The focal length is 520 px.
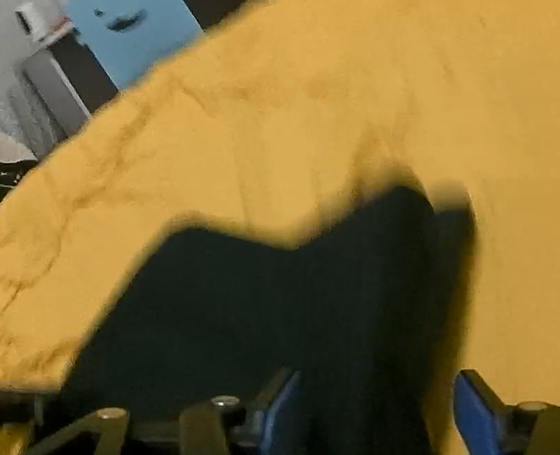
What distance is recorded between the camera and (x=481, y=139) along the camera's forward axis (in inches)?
11.90

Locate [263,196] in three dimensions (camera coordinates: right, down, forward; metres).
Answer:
(-0.012, -0.021, 0.362)

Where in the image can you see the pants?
[259, 312]

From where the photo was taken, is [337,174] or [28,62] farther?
[28,62]

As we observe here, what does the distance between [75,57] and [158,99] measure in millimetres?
1414

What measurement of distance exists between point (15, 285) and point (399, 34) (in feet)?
1.434

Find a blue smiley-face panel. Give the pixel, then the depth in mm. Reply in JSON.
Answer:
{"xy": [133, 12], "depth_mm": 1556}

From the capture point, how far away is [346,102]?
40.8 centimetres

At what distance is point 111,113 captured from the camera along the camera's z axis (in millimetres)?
605

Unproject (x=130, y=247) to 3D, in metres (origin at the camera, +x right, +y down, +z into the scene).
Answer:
(-0.116, 0.014, 0.398)

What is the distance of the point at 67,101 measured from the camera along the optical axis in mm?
1890

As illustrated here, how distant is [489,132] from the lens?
0.305 meters

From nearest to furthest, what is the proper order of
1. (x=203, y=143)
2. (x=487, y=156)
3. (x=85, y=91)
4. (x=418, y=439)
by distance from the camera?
(x=418, y=439)
(x=487, y=156)
(x=203, y=143)
(x=85, y=91)

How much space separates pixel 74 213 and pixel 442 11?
16.46 inches

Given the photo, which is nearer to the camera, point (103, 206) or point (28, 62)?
point (103, 206)

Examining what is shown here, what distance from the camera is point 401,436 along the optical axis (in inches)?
6.03

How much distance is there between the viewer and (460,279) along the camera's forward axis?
0.757 ft

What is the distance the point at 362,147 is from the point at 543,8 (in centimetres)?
23.1

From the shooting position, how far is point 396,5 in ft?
1.733
